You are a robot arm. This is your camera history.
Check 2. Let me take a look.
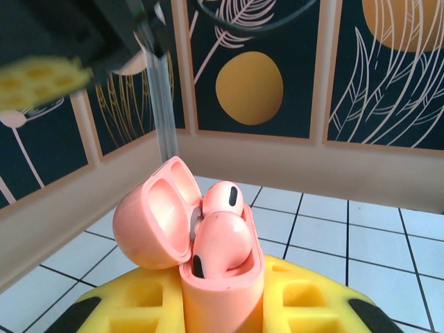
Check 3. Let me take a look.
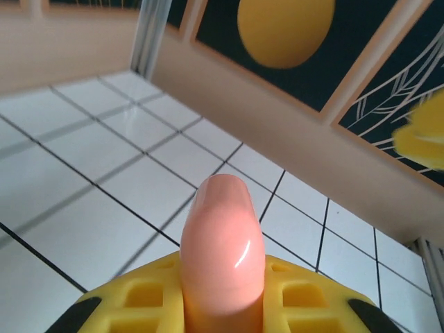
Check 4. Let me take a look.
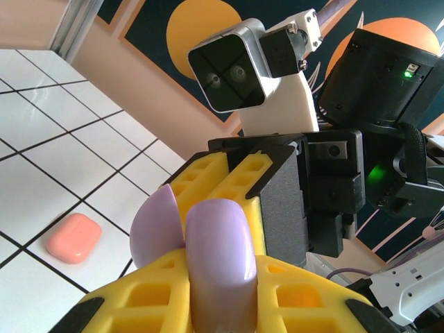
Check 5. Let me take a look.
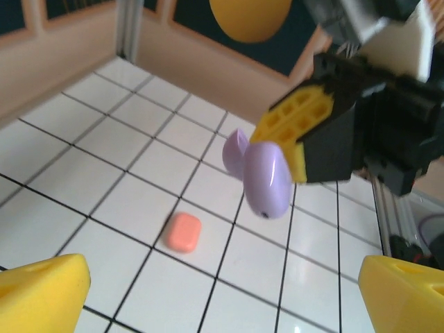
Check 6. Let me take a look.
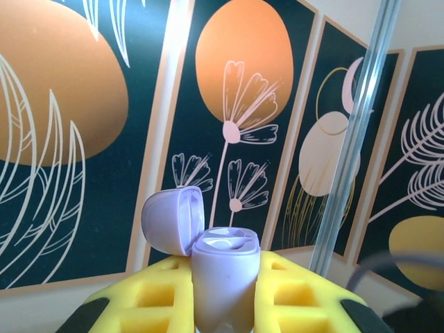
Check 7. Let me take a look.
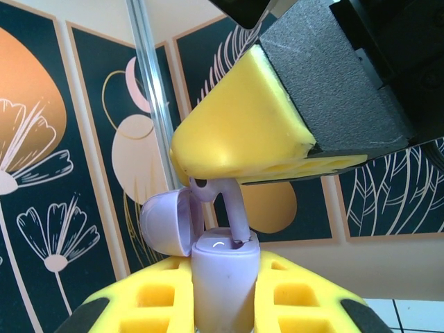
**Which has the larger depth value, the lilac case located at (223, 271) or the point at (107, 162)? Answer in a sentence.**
Of the lilac case located at (223, 271) and the point at (107, 162), the one sitting further away is the point at (107, 162).

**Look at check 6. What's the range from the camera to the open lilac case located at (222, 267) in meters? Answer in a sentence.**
The open lilac case located at (222, 267) sits 0.072 m from the camera.

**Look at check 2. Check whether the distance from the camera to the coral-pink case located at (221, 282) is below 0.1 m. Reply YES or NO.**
YES

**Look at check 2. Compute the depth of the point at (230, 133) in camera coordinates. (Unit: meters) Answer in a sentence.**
The point at (230, 133) appears at a camera distance of 0.755 m.

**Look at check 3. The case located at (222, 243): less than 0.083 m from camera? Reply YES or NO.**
YES

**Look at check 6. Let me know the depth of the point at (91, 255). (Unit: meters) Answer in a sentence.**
From the lens, the point at (91, 255) is about 0.475 m away.

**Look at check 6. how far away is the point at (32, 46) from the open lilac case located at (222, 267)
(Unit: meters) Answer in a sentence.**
Measured in 3D, the distance from the open lilac case located at (222, 267) to the point at (32, 46) is 0.431 m.

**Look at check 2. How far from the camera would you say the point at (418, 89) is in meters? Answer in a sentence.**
The z-distance from the camera to the point at (418, 89) is 0.546 m.

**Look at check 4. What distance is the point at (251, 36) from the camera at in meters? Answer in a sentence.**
The camera sees the point at (251, 36) at a depth of 0.140 m.

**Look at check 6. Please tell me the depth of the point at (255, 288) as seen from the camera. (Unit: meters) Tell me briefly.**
The depth of the point at (255, 288) is 0.075 m.

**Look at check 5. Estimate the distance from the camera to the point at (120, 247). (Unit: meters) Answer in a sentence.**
From where the picture was taken, the point at (120, 247) is about 0.373 m away.

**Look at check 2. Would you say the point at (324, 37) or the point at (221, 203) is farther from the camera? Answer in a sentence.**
Of the point at (324, 37) and the point at (221, 203), the one with the larger depth is the point at (324, 37).

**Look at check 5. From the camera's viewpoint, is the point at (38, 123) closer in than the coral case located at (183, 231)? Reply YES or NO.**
NO

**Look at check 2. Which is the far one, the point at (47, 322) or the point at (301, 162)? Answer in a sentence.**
Out of the point at (47, 322) and the point at (301, 162), the one further from the camera is the point at (301, 162).

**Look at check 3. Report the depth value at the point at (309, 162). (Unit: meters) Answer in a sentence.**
Looking through the camera, the point at (309, 162) is about 0.596 m away.

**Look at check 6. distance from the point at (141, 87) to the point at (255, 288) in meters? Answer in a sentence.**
The point at (141, 87) and the point at (255, 288) sit about 0.441 m from each other.

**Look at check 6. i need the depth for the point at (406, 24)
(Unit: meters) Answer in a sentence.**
The point at (406, 24) appears at a camera distance of 0.747 m.

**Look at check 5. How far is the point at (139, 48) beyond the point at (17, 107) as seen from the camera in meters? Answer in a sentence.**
Seen from the camera, the point at (139, 48) lies further off than the point at (17, 107) by about 0.246 m.

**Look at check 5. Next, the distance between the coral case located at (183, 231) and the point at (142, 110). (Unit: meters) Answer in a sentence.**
The distance separating the coral case located at (183, 231) and the point at (142, 110) is roughly 0.292 m.

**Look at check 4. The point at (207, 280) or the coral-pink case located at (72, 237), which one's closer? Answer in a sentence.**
Depth-wise, of the coral-pink case located at (72, 237) and the point at (207, 280), the nearer is the point at (207, 280).

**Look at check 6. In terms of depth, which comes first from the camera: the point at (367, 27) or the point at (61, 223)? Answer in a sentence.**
Of the point at (367, 27) and the point at (61, 223), nearest the camera position is the point at (61, 223).

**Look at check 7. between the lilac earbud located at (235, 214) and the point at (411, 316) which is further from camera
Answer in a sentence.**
Comparing how far the lilac earbud located at (235, 214) and the point at (411, 316) are from the camera, the farther is the point at (411, 316).

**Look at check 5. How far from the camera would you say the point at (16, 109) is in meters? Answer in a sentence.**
In camera coordinates, the point at (16, 109) has a depth of 0.462 m.

